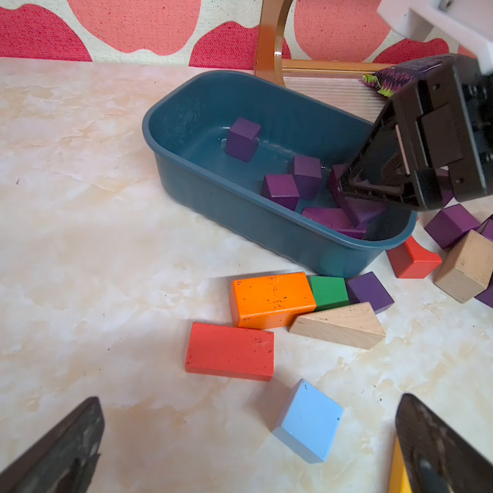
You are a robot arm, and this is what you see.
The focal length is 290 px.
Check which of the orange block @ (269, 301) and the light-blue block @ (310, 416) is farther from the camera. the orange block
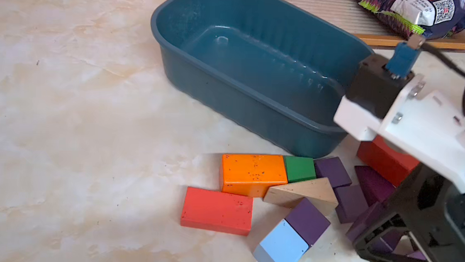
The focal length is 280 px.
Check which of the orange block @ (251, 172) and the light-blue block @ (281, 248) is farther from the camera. the orange block
